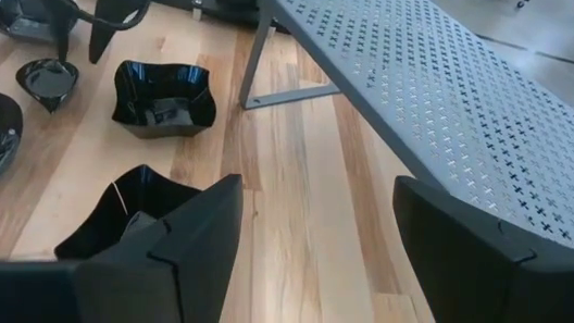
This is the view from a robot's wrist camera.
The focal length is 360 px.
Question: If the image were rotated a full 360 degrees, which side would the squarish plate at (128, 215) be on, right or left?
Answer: left

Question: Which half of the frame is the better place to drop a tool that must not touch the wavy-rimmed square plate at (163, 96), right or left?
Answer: right

